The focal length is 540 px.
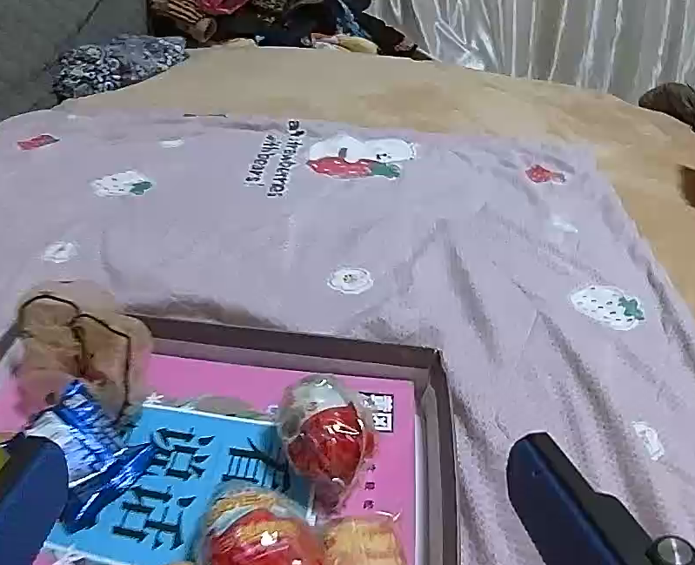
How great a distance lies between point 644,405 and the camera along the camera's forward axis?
345 mm

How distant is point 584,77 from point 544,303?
2.326m

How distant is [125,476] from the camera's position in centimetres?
26.5

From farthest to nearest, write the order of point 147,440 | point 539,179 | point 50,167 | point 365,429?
point 539,179 > point 50,167 > point 147,440 > point 365,429

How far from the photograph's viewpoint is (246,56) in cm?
131.4

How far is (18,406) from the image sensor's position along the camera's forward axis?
0.995 ft

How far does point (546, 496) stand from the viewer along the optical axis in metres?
0.096

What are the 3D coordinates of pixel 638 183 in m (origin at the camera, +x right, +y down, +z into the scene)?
(0.463, -0.155, 0.748)

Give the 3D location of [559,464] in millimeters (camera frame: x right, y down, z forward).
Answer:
(44, 36, 98)

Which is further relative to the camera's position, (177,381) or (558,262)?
(558,262)

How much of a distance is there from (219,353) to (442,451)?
0.539 ft

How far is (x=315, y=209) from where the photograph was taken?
0.544 metres

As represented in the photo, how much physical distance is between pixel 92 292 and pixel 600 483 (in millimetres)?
352

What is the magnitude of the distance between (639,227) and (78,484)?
656 mm

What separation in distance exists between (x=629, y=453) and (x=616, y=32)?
8.363ft

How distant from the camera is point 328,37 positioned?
64.91 inches

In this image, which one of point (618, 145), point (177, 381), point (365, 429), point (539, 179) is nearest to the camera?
point (365, 429)

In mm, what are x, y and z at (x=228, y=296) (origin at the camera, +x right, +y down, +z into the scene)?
(-92, 11, 409)

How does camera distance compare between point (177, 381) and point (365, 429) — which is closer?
point (365, 429)

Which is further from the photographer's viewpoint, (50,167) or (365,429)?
(50,167)

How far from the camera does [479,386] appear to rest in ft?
1.161

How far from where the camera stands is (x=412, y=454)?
30.7 cm

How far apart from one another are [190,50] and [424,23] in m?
1.129
